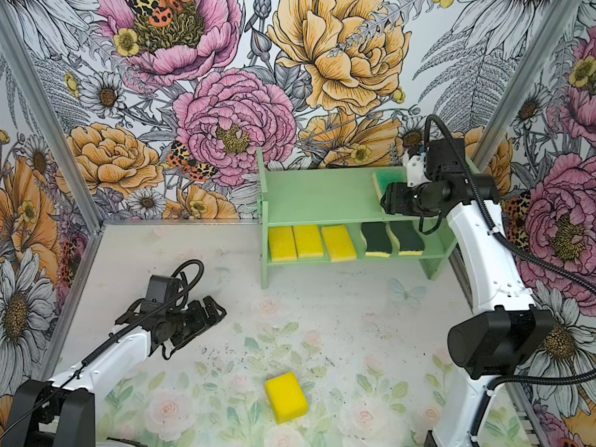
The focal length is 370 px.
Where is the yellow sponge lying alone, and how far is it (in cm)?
(288, 401), 82.3 cm
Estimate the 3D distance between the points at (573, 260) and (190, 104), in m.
0.965
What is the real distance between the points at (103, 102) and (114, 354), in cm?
72.8
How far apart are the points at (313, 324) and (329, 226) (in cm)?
27.7
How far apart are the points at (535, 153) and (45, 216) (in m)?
1.263
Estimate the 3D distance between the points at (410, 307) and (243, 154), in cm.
65.4
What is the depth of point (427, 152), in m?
0.687
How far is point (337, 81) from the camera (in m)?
0.935
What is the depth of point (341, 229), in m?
1.036
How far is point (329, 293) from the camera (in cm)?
106.3
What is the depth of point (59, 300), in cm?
106.7
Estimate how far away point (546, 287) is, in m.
0.858
